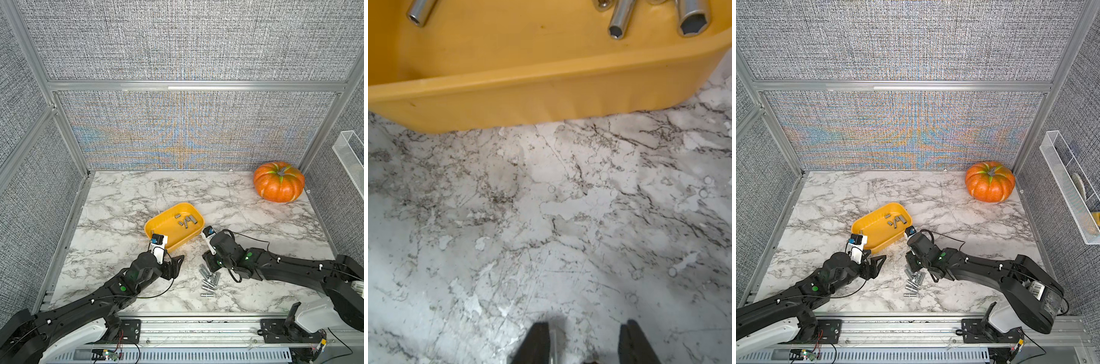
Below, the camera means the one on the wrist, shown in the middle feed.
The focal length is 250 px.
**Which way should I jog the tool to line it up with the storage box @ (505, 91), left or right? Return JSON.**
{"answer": "left"}

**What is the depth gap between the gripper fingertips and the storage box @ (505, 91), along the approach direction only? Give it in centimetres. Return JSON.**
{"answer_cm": 7}

